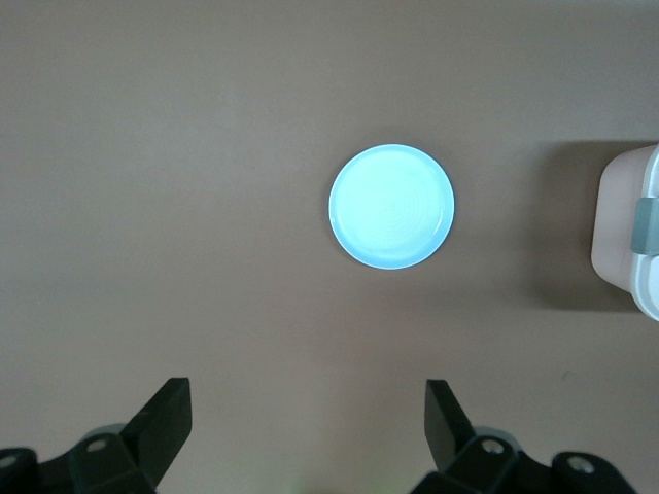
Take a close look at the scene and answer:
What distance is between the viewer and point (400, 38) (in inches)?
22.64

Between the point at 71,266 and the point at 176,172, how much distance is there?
0.24 m

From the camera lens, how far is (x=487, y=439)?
0.11 meters

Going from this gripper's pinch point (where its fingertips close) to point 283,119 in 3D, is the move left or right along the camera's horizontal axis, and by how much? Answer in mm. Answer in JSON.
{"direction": "left", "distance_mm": 64}

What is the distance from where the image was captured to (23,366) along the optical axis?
69.4 cm

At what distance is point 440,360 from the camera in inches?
25.60

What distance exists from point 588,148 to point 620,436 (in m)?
0.47

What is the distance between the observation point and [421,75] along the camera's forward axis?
0.58 meters

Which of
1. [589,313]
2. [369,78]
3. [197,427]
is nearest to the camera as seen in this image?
[369,78]

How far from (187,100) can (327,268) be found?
1.101ft

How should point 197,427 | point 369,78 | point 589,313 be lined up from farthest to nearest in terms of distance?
point 197,427 → point 589,313 → point 369,78

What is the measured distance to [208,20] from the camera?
585 millimetres

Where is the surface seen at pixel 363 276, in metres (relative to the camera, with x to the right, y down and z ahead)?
(0.049, 0.040, 0.635)

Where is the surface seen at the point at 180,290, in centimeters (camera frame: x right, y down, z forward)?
(-25.0, 6.5, 65.5)

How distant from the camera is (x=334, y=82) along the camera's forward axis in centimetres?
59.0

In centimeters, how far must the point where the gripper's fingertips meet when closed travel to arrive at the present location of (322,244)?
47.2

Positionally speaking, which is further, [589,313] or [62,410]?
[62,410]

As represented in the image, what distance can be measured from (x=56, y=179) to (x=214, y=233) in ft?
0.89

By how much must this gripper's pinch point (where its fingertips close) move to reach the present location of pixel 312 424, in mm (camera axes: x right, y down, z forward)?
(-24, 235, 517)

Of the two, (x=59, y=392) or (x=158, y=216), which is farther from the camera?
(x=59, y=392)

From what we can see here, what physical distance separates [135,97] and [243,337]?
414 mm

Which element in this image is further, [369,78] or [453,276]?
[453,276]

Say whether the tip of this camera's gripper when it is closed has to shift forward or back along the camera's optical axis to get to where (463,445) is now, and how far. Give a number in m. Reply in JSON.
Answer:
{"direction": "back", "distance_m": 0.053}

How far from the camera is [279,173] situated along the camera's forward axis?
2.021ft

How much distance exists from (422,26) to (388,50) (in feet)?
0.19

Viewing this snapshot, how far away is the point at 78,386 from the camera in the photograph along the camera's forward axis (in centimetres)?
69.4

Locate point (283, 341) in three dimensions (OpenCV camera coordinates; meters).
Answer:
(-0.081, 0.148, 0.660)
